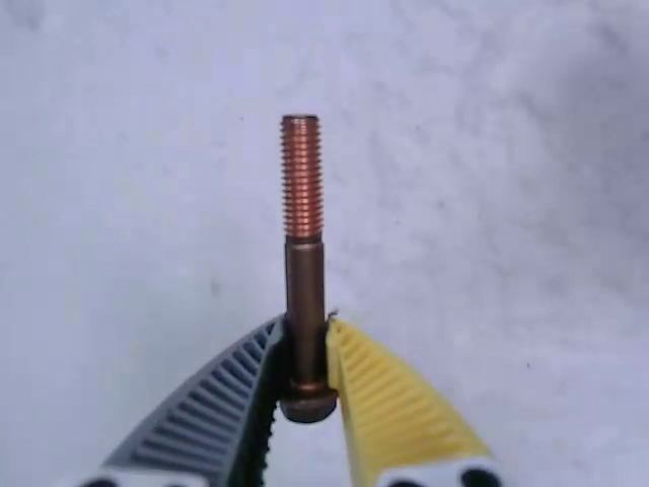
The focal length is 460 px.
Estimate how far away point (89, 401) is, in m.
0.275
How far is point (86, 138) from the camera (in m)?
0.227
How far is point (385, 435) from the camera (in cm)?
8.2
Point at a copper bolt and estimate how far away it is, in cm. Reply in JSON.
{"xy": [301, 234], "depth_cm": 10.8}
